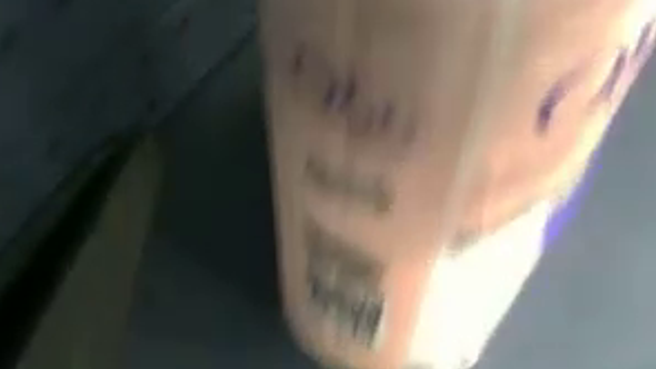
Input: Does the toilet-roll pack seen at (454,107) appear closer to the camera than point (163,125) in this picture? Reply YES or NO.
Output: YES
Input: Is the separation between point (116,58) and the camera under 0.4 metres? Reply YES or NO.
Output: YES
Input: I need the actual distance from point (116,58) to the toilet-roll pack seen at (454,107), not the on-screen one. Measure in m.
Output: 0.19 metres
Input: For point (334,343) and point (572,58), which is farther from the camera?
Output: Point (334,343)
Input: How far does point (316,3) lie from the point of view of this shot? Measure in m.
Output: 0.12 metres
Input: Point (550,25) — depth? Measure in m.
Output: 0.10 metres
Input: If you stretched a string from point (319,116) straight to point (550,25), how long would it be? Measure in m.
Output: 0.05 metres
